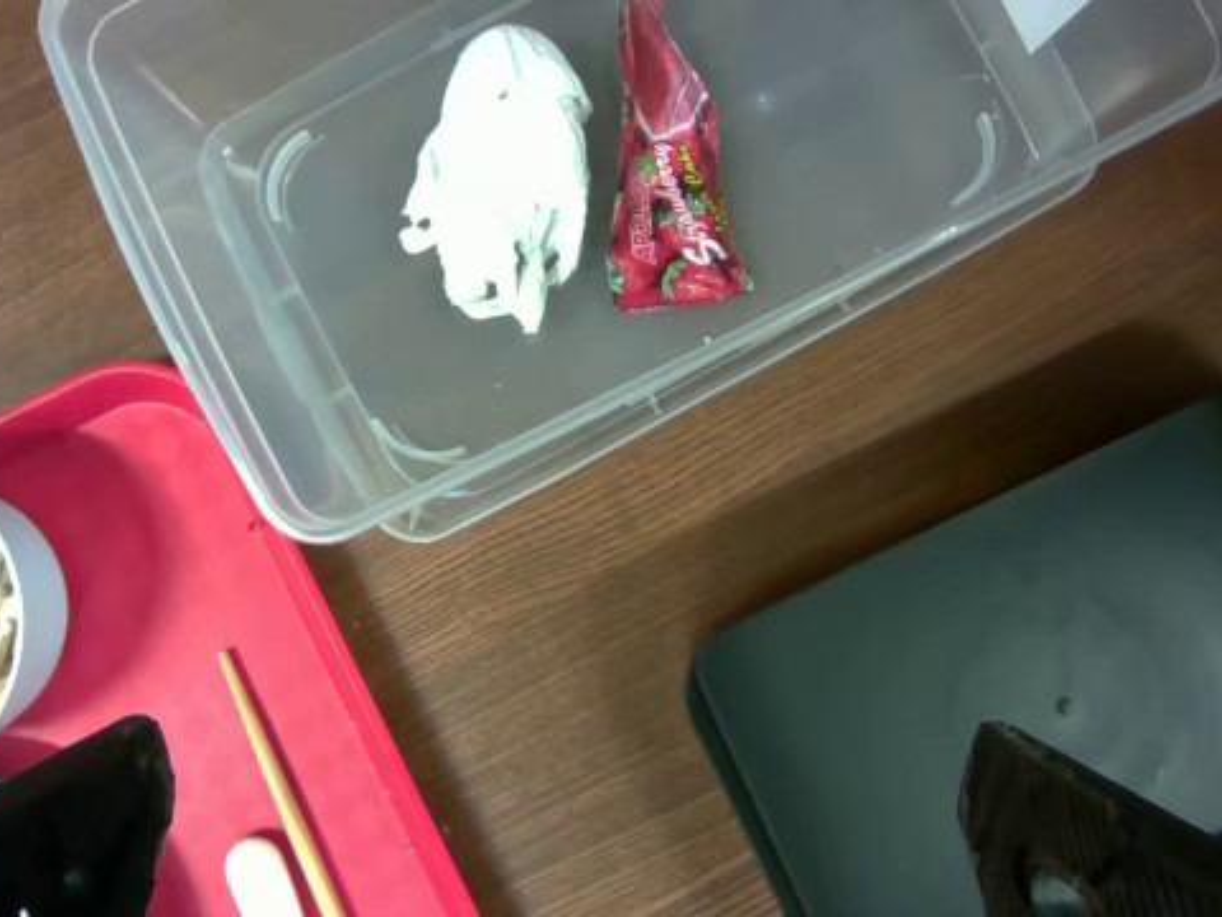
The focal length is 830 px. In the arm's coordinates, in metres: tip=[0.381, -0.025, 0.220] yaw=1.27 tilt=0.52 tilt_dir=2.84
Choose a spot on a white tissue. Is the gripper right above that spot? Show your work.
White tissue: at (497, 205)
Going straight down, the gripper lands at: (568, 598)
Gap right in the image ≈ -0.027 m
Gap up in the image ≈ 0.144 m
Image right, in the arm's axes = (cos(yaw), sin(yaw)) = (cos(1.27), sin(1.27)) = (0.296, 0.955)
Image up, in the arm's axes = (-sin(yaw), cos(yaw)) = (-0.955, 0.296)
Move = gap right * image right + gap up * image up = -0.027 * (0.296, 0.955) + 0.144 * (-0.955, 0.296) = (-0.146, 0.017) m
Goal = tip + move = (0.381, -0.025) + (-0.146, 0.017) = (0.235, -0.008) m
Length of the move = sqrt((-0.146)^2 + 0.017^2) = 0.147 m
Lined up (within 0.02 m)? 0.147 >= 0.02, so no
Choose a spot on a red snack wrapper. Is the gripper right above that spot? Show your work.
Red snack wrapper: at (678, 268)
Going straight down, the gripper lands at: (568, 598)
Gap right in the image ≈ 0.040 m
Gap up in the image ≈ 0.123 m
Image right, in the arm's axes = (cos(yaw), sin(yaw)) = (cos(1.27), sin(1.27)) = (0.296, 0.955)
Image up, in the arm's axes = (-sin(yaw), cos(yaw)) = (-0.955, 0.296)
Move = gap right * image right + gap up * image up = 0.040 * (0.296, 0.955) + 0.123 * (-0.955, 0.296) = (-0.106, 0.075) m
Goal = tip + move = (0.381, -0.025) + (-0.106, 0.075) = (0.275, 0.050) m
Length of the move = sqrt((-0.106)^2 + 0.075^2) = 0.130 m
Lined up (within 0.02 m)? 0.130 >= 0.02, so no
